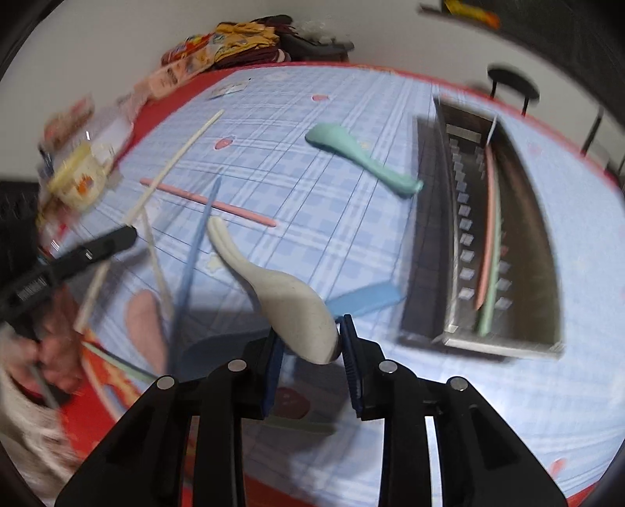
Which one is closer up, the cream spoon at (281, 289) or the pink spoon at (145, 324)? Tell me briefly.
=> The cream spoon, I think.
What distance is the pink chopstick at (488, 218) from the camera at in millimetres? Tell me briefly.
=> Somewhere near 167 mm.
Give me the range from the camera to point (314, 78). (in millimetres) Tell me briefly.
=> Approximately 357 mm.
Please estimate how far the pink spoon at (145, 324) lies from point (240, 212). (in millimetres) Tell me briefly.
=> Best guess: 121 mm.
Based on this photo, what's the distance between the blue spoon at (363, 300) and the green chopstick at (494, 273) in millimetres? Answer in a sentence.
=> I'd say 106 mm.
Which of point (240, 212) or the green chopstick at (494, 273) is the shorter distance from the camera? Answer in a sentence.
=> The green chopstick at (494, 273) sits closer.
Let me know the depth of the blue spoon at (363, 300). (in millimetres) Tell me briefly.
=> Estimated at 148 mm.
